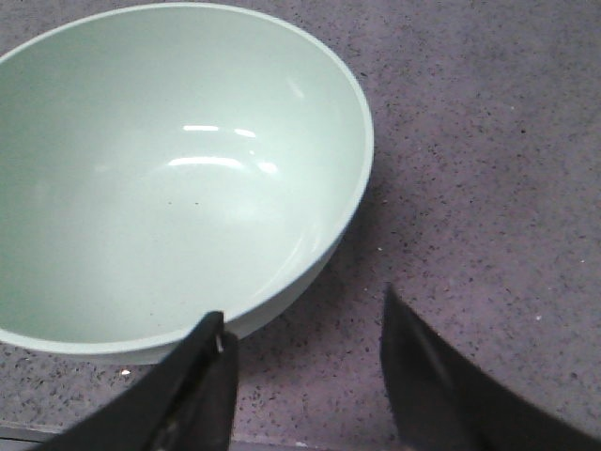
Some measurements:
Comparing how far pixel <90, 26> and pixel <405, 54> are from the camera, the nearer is pixel <90, 26>.
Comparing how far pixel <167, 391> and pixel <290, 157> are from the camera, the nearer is pixel <167, 391>.
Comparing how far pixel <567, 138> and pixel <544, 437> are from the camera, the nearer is pixel <544, 437>.
